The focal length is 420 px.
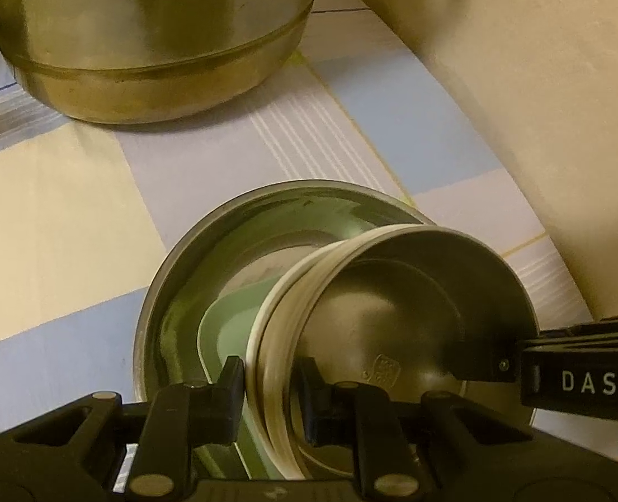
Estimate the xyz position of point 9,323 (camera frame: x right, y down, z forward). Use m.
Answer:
(-0.187, 0.045, 0.209)

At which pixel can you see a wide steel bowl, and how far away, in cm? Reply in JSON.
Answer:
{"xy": [195, 296], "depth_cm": 22.4}

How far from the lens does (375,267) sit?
18.1cm

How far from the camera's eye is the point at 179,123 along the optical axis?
293 millimetres

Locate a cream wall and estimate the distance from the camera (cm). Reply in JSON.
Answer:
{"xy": [565, 79], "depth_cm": 27.2}

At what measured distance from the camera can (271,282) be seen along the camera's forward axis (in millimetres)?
249

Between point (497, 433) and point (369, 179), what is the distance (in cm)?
25.1

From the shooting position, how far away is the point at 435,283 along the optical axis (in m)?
0.181

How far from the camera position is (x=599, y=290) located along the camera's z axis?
312 mm

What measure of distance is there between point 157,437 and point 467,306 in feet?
0.479

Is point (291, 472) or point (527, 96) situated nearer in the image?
point (291, 472)

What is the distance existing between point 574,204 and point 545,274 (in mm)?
69

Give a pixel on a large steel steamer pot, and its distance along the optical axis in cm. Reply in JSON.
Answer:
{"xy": [151, 17], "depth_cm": 18.7}

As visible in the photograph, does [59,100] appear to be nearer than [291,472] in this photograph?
No

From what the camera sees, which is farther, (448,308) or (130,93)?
(130,93)

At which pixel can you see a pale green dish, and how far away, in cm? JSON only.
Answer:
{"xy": [229, 323], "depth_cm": 23.7}

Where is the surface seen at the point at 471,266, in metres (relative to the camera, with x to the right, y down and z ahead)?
(0.068, 0.006, 0.165)

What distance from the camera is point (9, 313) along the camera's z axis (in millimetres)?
212

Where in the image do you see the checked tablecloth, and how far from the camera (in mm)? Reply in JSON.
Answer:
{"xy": [6, 223], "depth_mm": 232}

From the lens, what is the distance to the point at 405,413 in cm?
9.4

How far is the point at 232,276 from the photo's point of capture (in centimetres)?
23.9

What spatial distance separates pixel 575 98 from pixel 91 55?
34.8 centimetres
